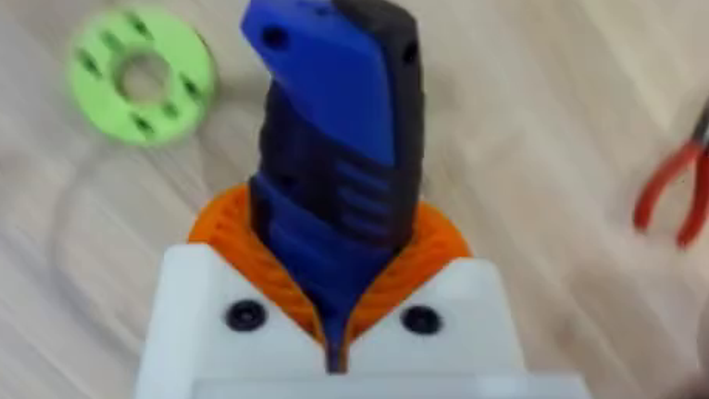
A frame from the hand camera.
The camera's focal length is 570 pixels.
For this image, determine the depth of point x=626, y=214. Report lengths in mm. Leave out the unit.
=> 475
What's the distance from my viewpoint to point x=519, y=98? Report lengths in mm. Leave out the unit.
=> 433
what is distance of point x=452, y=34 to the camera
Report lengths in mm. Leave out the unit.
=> 411
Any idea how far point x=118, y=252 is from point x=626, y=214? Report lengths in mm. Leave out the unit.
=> 395
